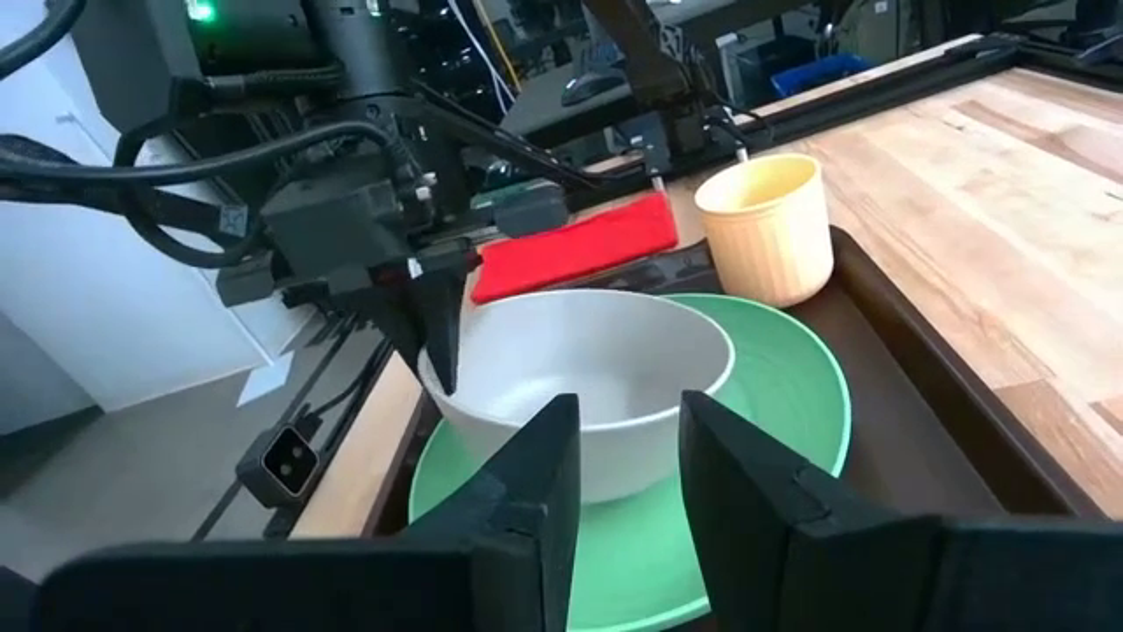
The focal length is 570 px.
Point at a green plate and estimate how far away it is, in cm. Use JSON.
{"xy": [637, 578], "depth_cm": 27.5}
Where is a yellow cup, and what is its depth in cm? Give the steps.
Position in the image: (774, 260)
Edges: (709, 242), (828, 222)
Size in pixels = sqrt((828 - 709)^2 + (242 - 222)^2) = 121 px
Real size ≈ 8.1 cm
Distance from the camera = focal length * real size / size in pixels = 570 * 8.1 / 121 = 38.2 cm
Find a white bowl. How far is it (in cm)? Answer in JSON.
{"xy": [622, 348], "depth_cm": 37.6}
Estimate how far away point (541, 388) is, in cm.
39.0
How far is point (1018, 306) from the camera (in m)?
0.338
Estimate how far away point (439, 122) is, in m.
0.719
